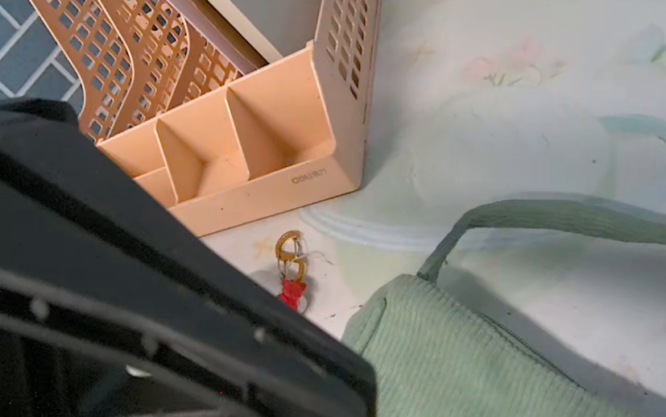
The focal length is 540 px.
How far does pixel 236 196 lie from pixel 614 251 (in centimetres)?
27.9

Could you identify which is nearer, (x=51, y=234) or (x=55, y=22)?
(x=51, y=234)

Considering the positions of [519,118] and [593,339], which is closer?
[593,339]

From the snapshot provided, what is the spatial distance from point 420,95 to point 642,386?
272mm

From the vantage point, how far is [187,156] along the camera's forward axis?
0.493 meters

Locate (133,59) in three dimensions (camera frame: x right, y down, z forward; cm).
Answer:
(-21.5, -14.8, 57.2)

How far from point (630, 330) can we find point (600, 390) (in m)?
0.034

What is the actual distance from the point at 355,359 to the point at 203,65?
0.507 m

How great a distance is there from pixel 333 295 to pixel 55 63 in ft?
1.583

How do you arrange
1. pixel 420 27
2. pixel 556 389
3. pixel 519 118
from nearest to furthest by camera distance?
1. pixel 556 389
2. pixel 519 118
3. pixel 420 27

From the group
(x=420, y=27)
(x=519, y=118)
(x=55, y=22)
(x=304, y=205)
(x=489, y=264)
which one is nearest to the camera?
(x=489, y=264)

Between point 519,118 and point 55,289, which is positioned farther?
point 519,118

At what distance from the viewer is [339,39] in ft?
1.513

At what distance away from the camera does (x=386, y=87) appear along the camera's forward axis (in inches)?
19.59

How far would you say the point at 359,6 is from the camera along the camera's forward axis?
52.0 centimetres

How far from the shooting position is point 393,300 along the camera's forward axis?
1.074ft

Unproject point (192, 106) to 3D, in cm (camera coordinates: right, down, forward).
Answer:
(-12.0, -8.0, 45.8)

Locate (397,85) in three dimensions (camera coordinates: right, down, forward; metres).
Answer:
(0.056, -0.101, 0.492)

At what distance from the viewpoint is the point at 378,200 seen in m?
0.425

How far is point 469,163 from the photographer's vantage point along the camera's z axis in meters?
0.403

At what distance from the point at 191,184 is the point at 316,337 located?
1.393ft

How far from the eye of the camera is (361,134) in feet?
1.501

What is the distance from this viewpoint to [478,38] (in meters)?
0.473
